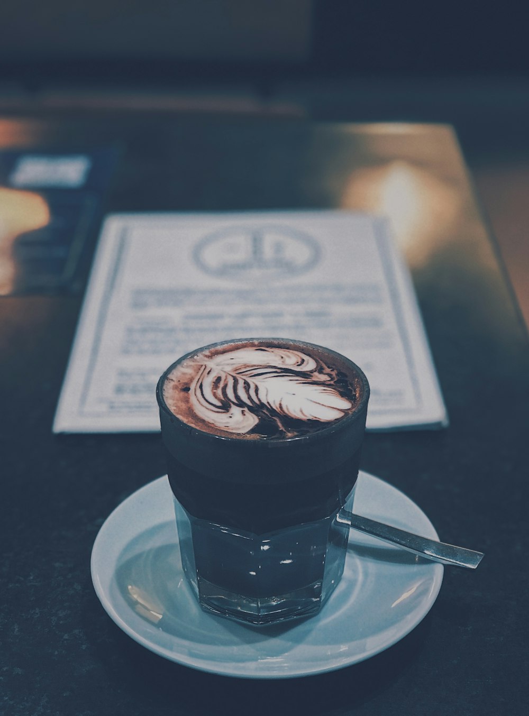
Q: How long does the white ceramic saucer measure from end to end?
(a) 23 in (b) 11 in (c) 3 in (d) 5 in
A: (d) 5 in
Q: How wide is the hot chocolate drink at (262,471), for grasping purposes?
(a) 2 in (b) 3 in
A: (b) 3 in
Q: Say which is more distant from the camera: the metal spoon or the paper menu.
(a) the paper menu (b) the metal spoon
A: (a) the paper menu
